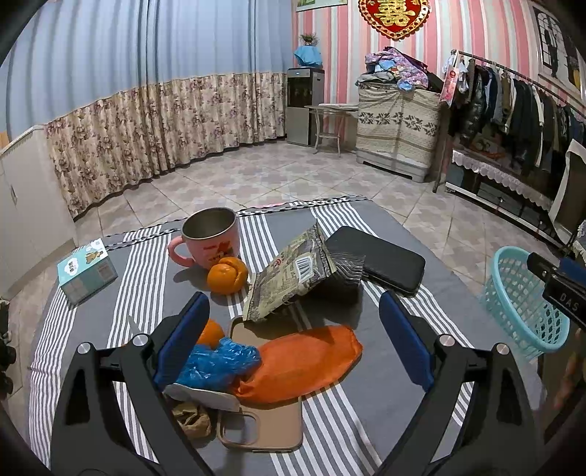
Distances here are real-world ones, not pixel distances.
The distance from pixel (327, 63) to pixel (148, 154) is 2.3 metres.
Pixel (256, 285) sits 0.3 metres from the camera.
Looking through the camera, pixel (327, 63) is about 2.2 metres away.
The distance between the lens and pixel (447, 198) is 1.6 metres.
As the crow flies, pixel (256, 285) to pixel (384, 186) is 1.7 metres.
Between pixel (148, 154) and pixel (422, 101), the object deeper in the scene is pixel (148, 154).
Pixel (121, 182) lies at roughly 1.7 metres from the camera.
